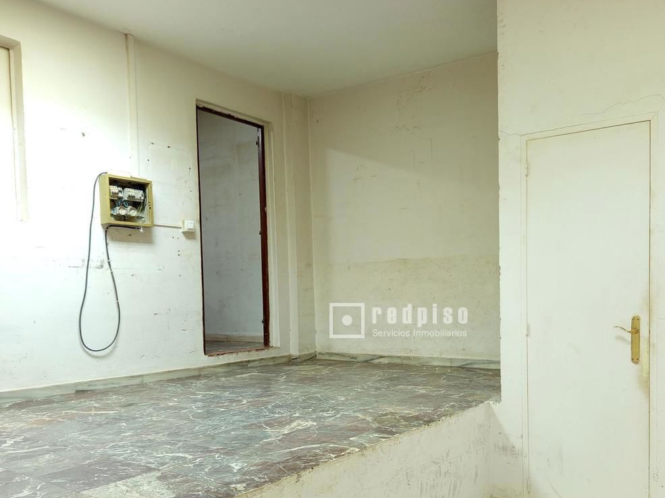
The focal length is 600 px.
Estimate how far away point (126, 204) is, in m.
4.23
